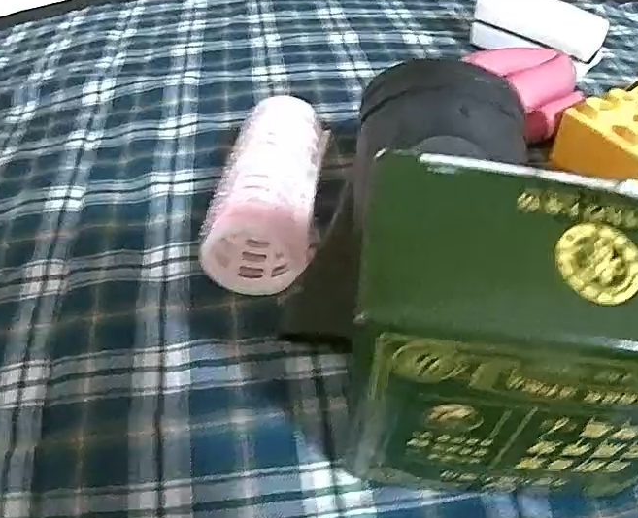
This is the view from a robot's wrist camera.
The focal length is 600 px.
point (345, 66) depth estimate (cm) = 27
nearer the camera, point (158, 276) or point (341, 362) = point (341, 362)
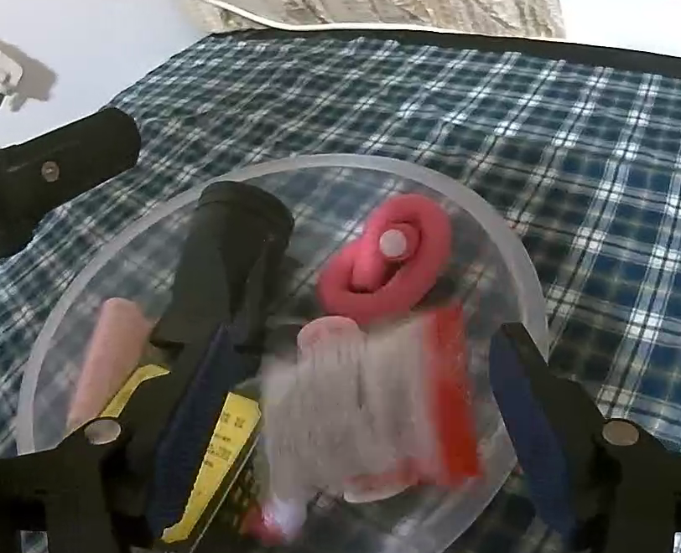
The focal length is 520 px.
point (202, 422) depth estimate (cm) = 10
nearer the camera, point (193, 9) or point (330, 78) = point (330, 78)
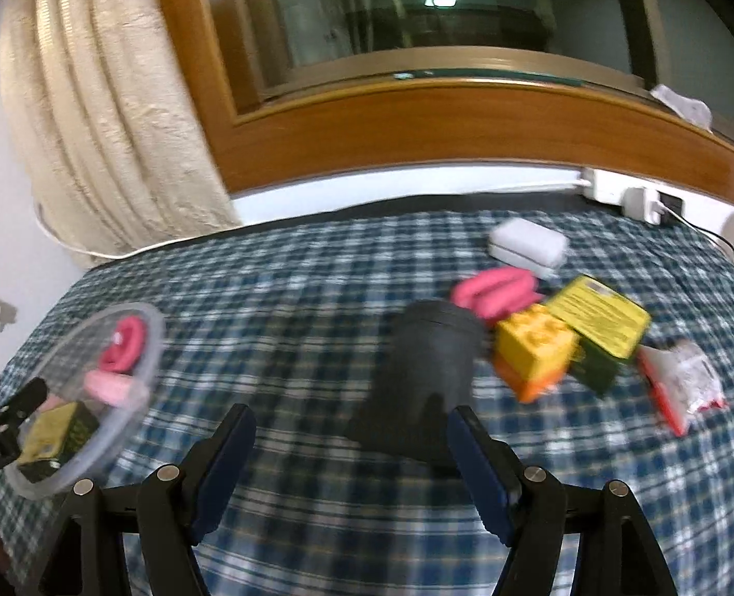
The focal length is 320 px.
point (572, 276) depth estimate (cm) = 24
nearer the camera, point (175, 475) or point (344, 227) = point (175, 475)
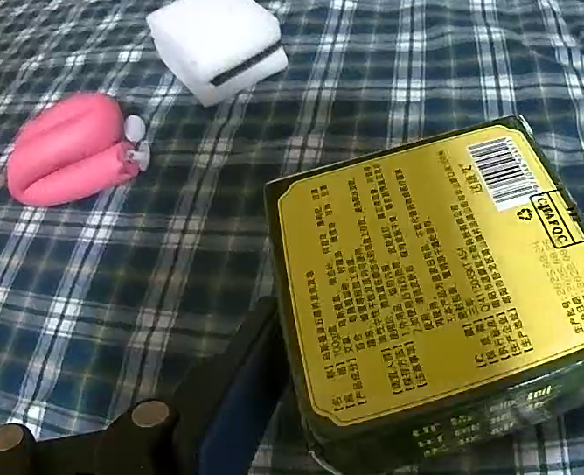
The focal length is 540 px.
point (147, 137) depth estimate (cm) = 23
nearer the camera, point (56, 374) or point (462, 423) = point (462, 423)
